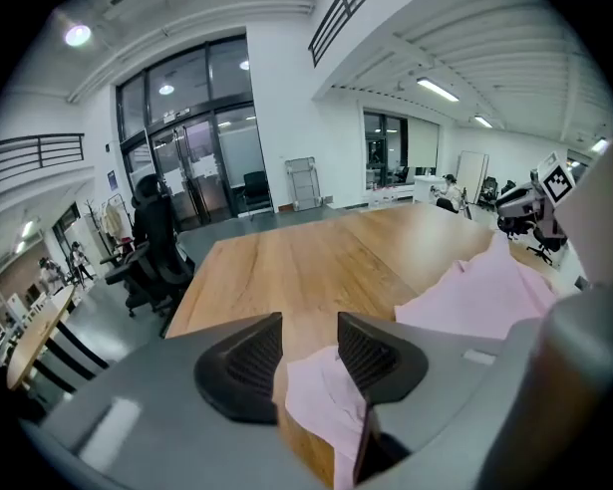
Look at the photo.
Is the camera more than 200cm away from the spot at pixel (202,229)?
yes
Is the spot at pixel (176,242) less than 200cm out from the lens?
yes
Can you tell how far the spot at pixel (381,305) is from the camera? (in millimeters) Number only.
226
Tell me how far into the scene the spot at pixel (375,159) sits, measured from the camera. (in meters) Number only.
3.711
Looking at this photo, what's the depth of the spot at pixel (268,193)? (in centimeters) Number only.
313.8
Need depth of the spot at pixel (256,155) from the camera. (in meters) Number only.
2.996
